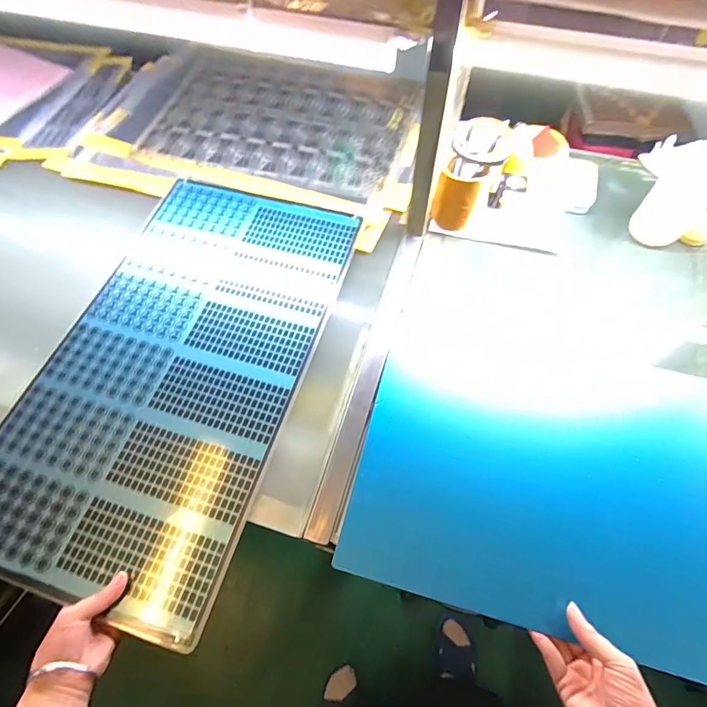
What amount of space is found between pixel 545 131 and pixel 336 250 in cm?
42.3

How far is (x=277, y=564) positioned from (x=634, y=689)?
1016mm

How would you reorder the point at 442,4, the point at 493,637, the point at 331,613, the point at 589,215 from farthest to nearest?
the point at 331,613
the point at 493,637
the point at 589,215
the point at 442,4

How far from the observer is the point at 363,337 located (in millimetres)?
606

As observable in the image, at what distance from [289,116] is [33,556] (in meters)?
0.827

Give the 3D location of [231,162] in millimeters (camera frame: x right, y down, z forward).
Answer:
(-224, -352, 767)

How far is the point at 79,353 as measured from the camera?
0.589m

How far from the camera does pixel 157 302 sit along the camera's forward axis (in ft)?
2.073

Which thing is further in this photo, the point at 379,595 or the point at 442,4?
the point at 379,595

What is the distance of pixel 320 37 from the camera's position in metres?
0.465

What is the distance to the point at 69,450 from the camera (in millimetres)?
526

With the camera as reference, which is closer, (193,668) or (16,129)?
(16,129)

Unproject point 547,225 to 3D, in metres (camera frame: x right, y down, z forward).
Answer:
(0.336, -0.221, 0.720)

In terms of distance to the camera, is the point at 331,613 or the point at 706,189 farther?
the point at 331,613

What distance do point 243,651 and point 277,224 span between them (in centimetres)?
110.8

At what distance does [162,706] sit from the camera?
1.006 m

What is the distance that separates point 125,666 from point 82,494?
0.786m

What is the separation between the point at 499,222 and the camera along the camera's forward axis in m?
0.720

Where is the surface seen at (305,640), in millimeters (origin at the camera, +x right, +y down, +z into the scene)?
(-132, 784, 1137)

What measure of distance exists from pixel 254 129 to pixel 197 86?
0.660 ft

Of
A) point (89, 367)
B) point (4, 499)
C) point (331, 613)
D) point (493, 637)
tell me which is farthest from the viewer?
point (331, 613)

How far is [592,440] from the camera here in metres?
0.809

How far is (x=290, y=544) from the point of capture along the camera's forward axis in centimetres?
122.5
